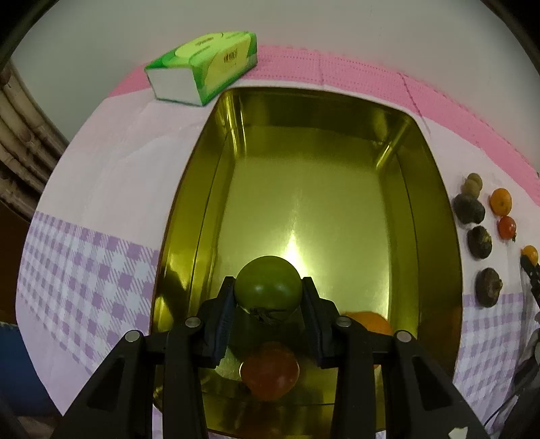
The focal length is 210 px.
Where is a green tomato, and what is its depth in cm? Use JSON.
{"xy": [269, 284], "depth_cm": 9.9}
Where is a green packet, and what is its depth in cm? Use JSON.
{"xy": [195, 70], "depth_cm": 16.5}
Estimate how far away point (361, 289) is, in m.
0.135
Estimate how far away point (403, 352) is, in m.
0.054
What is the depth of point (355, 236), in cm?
14.9
